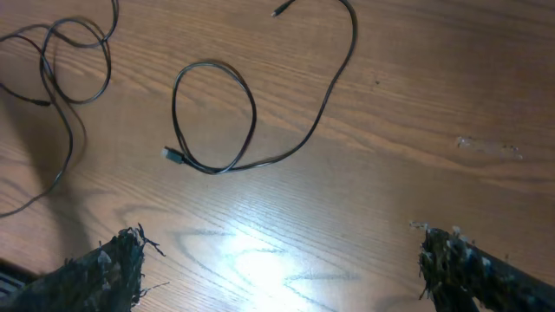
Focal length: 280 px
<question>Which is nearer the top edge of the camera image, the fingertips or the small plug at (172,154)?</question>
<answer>The small plug at (172,154) is nearer the top of the camera image than the fingertips.</answer>
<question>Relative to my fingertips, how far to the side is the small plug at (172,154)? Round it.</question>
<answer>Best guess: 17 cm to the left.</answer>
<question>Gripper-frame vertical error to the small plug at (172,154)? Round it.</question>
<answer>You'd move 12 cm down.</answer>
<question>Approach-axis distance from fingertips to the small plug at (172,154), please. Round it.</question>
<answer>Roughly 35 cm.</answer>
